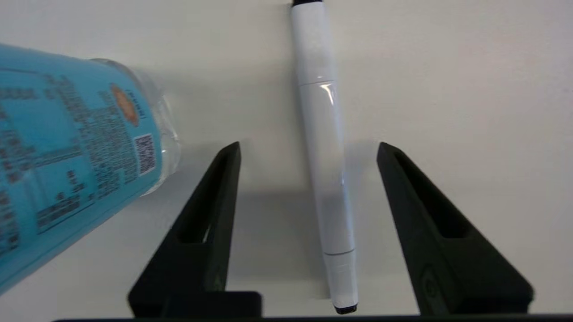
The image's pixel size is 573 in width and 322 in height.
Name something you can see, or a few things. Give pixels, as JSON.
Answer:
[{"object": "water bottle", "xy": [76, 156]}]

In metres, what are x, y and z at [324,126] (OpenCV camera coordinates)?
(0.016, -0.018, 0.137)

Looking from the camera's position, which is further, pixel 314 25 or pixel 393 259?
pixel 393 259

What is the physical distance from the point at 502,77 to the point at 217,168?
14.5cm

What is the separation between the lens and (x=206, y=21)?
134mm

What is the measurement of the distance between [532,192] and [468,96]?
66mm

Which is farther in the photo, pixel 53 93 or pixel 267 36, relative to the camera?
pixel 267 36

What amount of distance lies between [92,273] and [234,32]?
0.15 metres

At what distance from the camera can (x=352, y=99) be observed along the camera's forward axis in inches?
5.63

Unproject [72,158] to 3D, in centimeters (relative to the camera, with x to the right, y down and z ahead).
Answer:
(-5.7, -0.2, 7.5)

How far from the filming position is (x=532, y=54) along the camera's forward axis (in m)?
0.14

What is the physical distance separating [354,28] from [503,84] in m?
0.08

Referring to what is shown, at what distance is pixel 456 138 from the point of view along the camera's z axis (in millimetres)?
148

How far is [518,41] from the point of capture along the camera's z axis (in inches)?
5.51

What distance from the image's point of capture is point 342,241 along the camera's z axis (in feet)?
0.48

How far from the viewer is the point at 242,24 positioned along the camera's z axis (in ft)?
0.44

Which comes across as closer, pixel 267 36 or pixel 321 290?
pixel 267 36

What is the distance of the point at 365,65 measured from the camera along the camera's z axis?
140 millimetres
